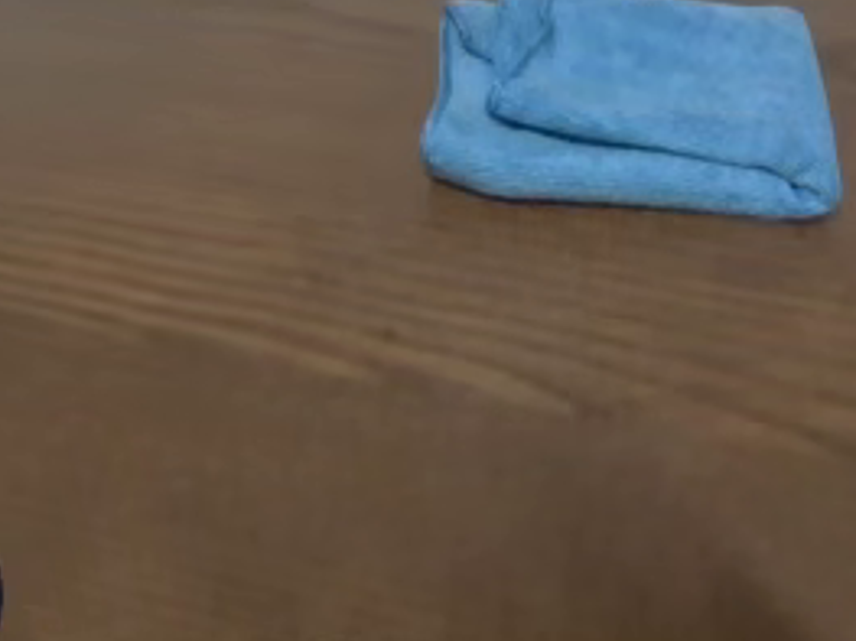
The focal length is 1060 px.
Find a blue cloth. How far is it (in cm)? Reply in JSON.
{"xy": [620, 99], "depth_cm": 41.7}
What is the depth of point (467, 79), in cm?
43.6
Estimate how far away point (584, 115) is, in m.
0.41
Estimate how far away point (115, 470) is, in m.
0.30
